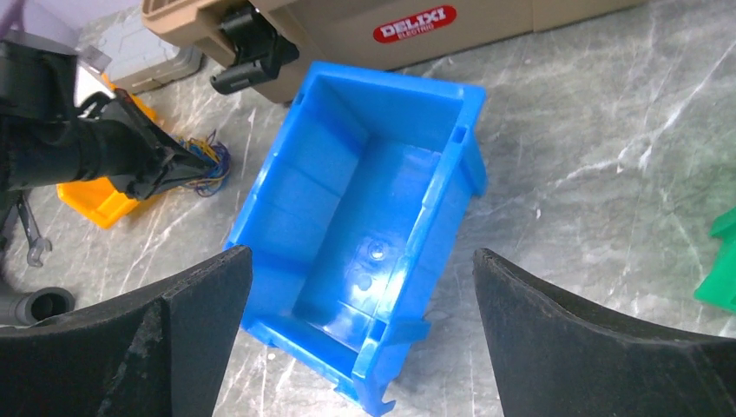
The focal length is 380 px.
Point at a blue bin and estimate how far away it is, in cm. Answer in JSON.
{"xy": [371, 177], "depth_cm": 39.2}
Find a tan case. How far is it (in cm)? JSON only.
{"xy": [338, 30], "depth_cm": 34.8}
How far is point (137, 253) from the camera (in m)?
0.51
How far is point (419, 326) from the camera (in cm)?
29.9
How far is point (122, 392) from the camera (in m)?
0.07
